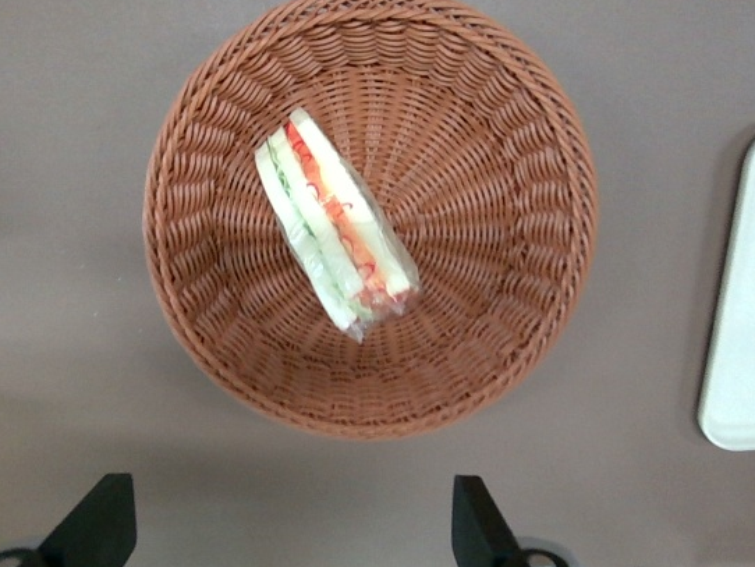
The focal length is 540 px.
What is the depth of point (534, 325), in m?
0.38
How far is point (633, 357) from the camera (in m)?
0.44
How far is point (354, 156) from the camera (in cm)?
37.3
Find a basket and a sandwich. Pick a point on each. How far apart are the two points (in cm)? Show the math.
Basket: at (488, 151), depth ≈ 37.1 cm
Sandwich: at (335, 226), depth ≈ 30.0 cm
Difference in the image plane ≈ 12.3 cm
Depth difference = 37.1 − 30.0 = 7.1 cm
Distance = √(difference in the image plane² + depth difference²) = √(12.3² + 7.1²) = 14.2 cm
